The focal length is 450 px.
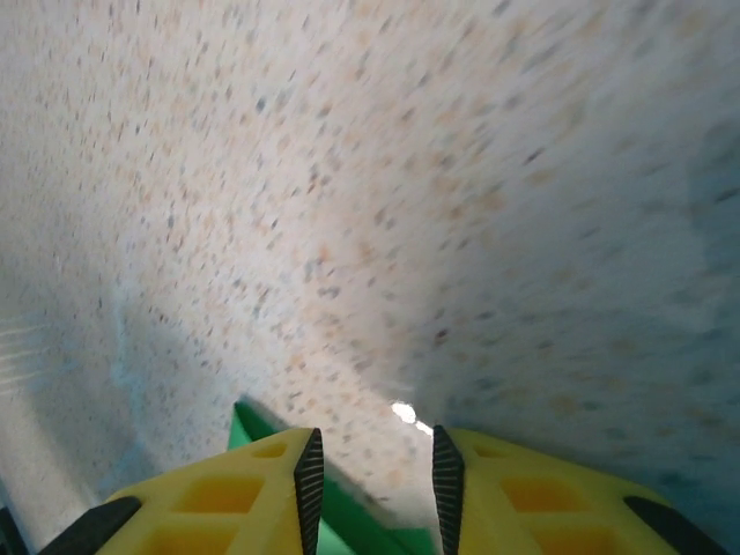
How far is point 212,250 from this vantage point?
14.4 cm

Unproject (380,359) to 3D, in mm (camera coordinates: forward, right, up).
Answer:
(104, 2, -18)

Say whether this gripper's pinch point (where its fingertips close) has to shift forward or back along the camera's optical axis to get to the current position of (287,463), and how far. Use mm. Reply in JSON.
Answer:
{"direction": "back", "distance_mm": 20}

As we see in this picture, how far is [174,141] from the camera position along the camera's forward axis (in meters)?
0.150

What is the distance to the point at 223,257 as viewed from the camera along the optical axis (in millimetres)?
140

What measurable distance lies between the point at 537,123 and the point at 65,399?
31.0 centimetres

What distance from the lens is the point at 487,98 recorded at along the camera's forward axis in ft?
0.261

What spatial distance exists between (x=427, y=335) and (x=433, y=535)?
46 mm

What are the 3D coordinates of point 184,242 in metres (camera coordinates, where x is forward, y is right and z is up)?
(0.155, -0.064, 0.014)

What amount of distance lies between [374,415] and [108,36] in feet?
0.568

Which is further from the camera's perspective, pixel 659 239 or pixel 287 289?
pixel 287 289

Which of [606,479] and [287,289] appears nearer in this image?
[606,479]

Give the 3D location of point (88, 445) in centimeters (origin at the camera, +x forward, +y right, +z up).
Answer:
(25.7, -16.2, -9.4)

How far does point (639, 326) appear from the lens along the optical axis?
0.069 metres

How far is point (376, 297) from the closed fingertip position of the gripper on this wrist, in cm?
3.2

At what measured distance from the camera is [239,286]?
0.448 ft

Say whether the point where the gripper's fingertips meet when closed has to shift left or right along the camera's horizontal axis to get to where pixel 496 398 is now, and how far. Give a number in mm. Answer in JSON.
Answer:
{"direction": "right", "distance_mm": 22}

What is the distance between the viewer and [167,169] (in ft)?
0.510

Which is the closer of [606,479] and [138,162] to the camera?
[606,479]

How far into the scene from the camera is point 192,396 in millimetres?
166

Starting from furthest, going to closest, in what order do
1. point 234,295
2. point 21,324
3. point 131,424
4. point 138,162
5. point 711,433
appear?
point 21,324, point 131,424, point 138,162, point 234,295, point 711,433

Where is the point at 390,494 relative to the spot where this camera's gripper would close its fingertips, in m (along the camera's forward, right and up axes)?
(0.015, 0.003, -0.016)

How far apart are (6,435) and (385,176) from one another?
1.616ft

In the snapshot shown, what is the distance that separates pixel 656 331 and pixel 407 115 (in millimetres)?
59

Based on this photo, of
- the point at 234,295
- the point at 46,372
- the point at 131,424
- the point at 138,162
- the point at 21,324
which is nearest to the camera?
the point at 234,295

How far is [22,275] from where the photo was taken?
0.300 m

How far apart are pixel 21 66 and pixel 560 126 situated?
0.291m
